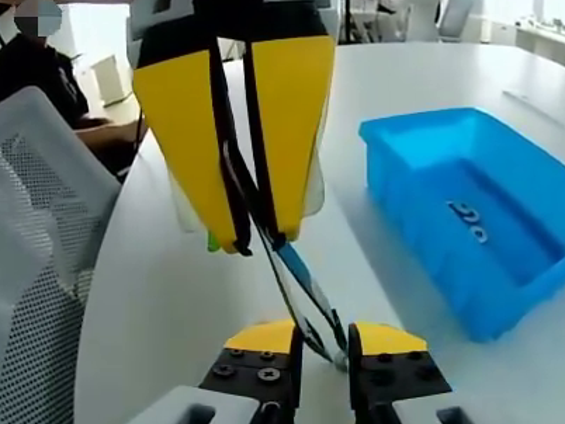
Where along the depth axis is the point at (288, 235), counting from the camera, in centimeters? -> 6.8 cm
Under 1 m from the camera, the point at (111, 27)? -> No
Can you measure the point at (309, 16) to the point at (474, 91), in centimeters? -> 44.8 cm
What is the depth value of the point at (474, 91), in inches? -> 14.9 in
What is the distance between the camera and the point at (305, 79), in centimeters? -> 6.7 cm
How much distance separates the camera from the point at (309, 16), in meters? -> 0.072 m
